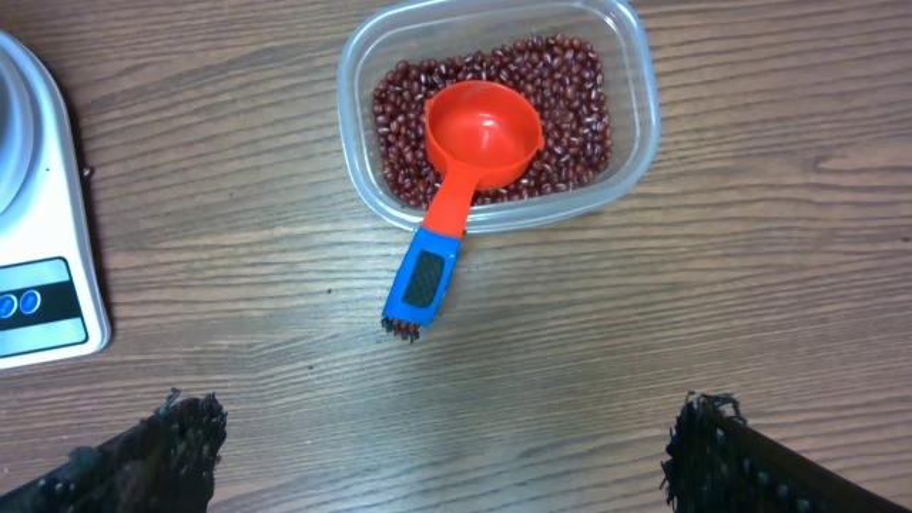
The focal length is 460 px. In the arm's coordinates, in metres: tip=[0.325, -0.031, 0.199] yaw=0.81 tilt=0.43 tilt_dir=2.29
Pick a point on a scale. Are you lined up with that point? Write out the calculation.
Scale: at (54, 327)
Spot straight below the gripper: (441, 307)
Gap right in the picture ~ -0.240 m
Gap up in the picture ~ -0.010 m
Picture right, in the arm's axes = (cos(yaw), sin(yaw)) = (cos(0.81), sin(0.81)) = (0.689, 0.724)
Picture up, in the arm's axes = (-sin(yaw), cos(yaw)) = (-0.724, 0.689)
Move = gap right * picture right + gap up * picture up = -0.240 * (0.689, 0.724) + (-0.010) * (-0.724, 0.689) = (-0.158, -0.181) m
Target = tip + move = (0.325, -0.031) + (-0.158, -0.181) = (0.167, -0.212) m
Length of the move = sqrt((-0.158)**2 + (-0.181)**2) = 0.240 m
Lined up (within 0.02 m)? 0.240 >= 0.02, so no
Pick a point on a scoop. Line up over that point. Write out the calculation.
Scoop: at (482, 123)
Spot straight below the gripper: (441, 307)
Gap right in the picture ~ 0.023 m
Gap up in the picture ~ 0.113 m
Picture right, in the arm's axes = (cos(yaw), sin(yaw)) = (cos(0.81), sin(0.81)) = (0.689, 0.724)
Picture up, in the arm's axes = (-sin(yaw), cos(yaw)) = (-0.724, 0.689)
Move = gap right * picture right + gap up * picture up = 0.023 * (0.689, 0.724) + 0.113 * (-0.724, 0.689) = (-0.066, 0.095) m
Target = tip + move = (0.325, -0.031) + (-0.066, 0.095) = (0.259, 0.064) m
Length of the move = sqrt((-0.066)**2 + 0.095**2) = 0.116 m
Lined up before moving (within 0.02 m)? 0.116 >= 0.02, so no
